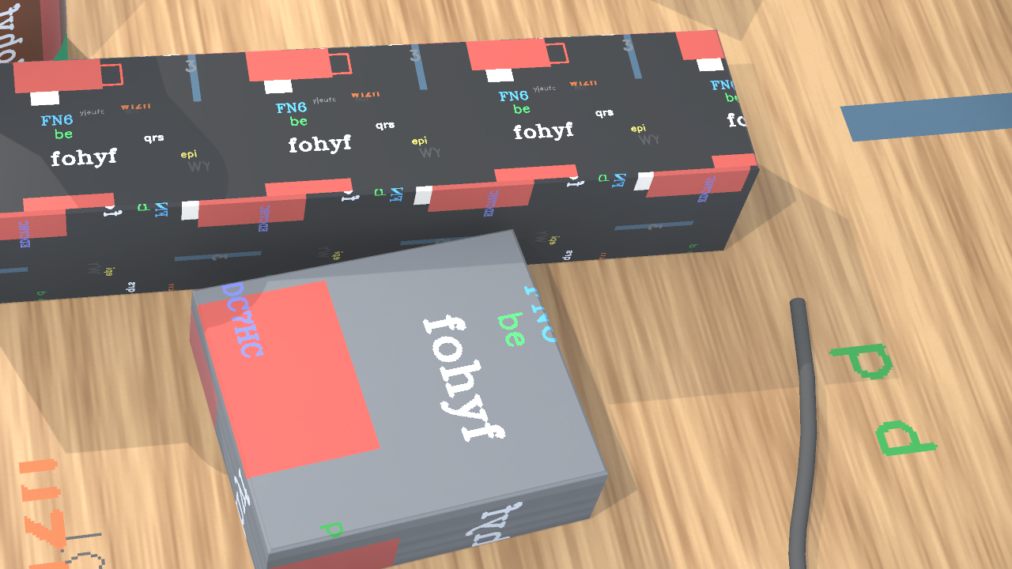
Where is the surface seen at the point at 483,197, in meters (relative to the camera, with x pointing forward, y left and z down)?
(0.481, 0.005, -0.021)

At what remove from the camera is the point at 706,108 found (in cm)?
50.0

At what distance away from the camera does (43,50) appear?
49.7cm

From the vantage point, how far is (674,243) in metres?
0.516

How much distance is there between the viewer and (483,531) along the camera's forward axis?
1.511 ft

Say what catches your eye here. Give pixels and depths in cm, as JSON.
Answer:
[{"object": "box", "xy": [394, 406], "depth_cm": 45.6}]

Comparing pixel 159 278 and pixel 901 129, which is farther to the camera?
pixel 901 129

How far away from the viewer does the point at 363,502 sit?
442mm

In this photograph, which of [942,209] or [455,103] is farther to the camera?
[942,209]

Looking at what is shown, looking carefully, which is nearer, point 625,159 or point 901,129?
point 625,159

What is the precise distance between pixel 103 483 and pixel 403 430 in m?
0.072

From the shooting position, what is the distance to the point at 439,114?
486 mm

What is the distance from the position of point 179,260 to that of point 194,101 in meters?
0.038

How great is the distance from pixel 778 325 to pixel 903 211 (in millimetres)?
55

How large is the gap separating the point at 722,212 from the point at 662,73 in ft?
0.127

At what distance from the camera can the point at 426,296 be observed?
0.473m

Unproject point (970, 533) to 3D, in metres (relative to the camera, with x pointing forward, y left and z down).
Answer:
(0.491, -0.114, 0.061)

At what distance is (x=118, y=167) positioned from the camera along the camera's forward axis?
463 millimetres
